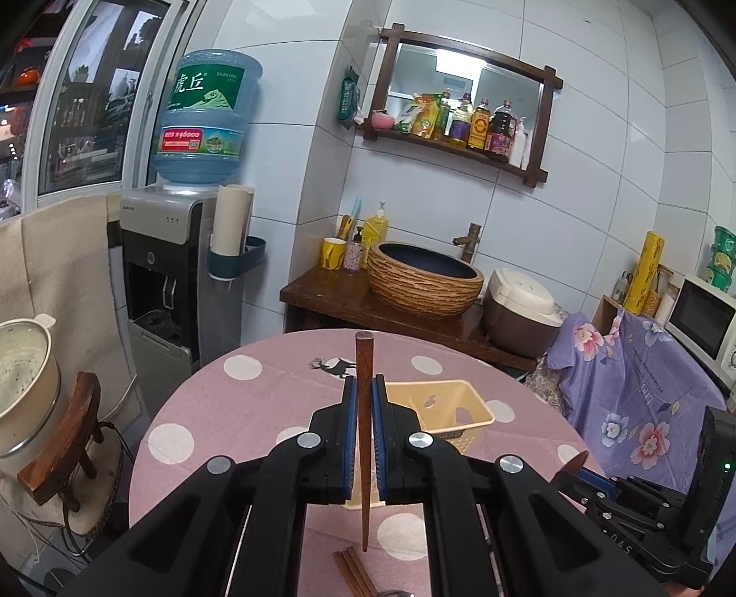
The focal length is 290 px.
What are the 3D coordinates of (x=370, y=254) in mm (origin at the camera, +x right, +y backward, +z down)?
(9, -890, -135)

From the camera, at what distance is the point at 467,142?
91.4cm

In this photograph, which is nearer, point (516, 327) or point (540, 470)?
point (540, 470)

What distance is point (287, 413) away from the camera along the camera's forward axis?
407 millimetres

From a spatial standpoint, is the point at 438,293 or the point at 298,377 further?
the point at 438,293

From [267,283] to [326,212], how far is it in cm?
34.3

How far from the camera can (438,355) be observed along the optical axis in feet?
2.178

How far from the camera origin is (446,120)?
0.908 meters

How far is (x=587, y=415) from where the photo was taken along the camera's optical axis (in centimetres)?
64.3

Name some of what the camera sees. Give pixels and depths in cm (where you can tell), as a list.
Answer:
- brown wooden chopstick (364, 371): 11.6 cm
- pink dotted tablecloth (231, 409): 37.9 cm
- purple floral cloth (649, 395)
- water dispenser (174, 257)

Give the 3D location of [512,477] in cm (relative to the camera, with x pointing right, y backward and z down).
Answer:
(3.5, -5.5, 4.3)

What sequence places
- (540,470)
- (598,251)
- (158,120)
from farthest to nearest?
(598,251) > (158,120) > (540,470)

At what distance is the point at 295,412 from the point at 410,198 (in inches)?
37.03

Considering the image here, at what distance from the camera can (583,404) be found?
26.15 inches

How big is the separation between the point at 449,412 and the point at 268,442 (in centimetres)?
24.3

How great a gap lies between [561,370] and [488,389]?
13.66 inches

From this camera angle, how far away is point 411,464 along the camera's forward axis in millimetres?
68

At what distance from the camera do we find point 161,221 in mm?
562
